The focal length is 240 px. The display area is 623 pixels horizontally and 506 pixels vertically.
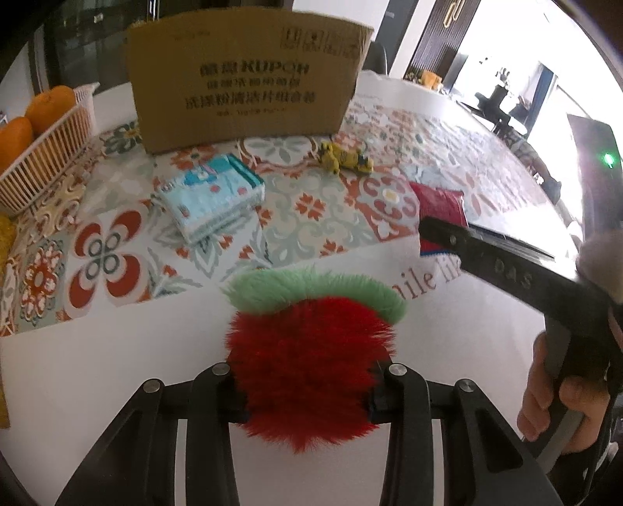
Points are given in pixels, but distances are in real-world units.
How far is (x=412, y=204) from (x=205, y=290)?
218 millimetres

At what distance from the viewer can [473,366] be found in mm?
160

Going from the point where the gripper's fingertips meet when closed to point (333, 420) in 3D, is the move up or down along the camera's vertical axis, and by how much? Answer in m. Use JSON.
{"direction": "down", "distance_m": 0.018}

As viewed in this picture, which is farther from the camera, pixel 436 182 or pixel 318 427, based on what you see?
pixel 436 182

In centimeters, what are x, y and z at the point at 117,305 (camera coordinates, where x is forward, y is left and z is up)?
(12.9, 13.7, -2.9)

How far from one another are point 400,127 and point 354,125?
0.105 metres

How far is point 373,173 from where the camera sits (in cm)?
24.8

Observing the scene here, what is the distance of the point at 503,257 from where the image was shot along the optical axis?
78 mm

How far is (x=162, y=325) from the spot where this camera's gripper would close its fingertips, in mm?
96

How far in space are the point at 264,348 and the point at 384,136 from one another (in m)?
0.338

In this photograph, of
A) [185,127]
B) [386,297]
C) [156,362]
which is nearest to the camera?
[386,297]

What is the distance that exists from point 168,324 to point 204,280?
4.0 centimetres

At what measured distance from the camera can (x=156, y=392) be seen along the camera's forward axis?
0.203ft

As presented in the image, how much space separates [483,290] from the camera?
0.662ft

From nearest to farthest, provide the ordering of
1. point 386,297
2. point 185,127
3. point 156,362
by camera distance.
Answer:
point 386,297, point 156,362, point 185,127

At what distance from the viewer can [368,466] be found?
112 mm

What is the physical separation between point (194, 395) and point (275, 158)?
22.4cm

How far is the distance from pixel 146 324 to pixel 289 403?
119 mm

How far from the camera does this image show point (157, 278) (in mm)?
146

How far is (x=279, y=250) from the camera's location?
177 millimetres

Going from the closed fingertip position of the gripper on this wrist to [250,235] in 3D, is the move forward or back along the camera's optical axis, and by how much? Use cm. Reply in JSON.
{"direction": "forward", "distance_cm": 4.7}

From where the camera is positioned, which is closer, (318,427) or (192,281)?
(318,427)

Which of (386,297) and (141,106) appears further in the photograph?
(141,106)

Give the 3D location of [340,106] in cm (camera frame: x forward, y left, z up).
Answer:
(22.9, -3.6, 18.0)

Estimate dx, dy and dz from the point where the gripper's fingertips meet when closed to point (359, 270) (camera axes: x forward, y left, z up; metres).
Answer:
(0.051, -0.039, 0.030)

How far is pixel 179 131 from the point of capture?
190 millimetres

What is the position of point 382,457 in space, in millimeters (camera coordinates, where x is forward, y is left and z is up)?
(116, -49, -129)
